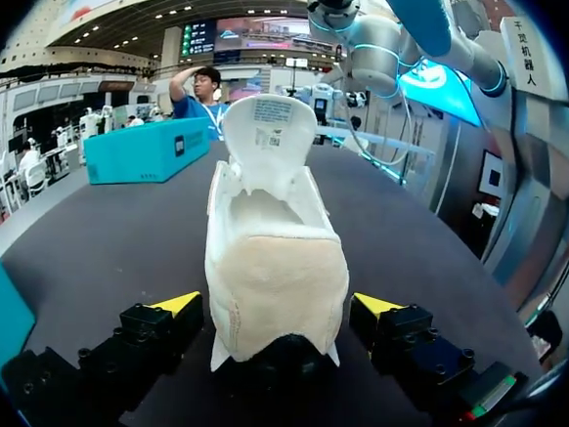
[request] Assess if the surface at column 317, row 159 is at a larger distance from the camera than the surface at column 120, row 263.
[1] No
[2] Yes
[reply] [2] Yes
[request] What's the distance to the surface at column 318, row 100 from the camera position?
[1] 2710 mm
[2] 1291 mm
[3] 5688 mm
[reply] [1] 2710 mm
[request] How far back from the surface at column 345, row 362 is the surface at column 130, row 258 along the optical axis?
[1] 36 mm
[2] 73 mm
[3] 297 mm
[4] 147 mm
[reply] [2] 73 mm
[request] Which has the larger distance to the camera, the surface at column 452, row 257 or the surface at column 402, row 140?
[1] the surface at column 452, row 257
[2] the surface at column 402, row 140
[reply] [2] the surface at column 402, row 140
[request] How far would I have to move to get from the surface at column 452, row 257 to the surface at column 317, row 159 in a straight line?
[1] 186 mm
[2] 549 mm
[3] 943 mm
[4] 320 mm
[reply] [2] 549 mm
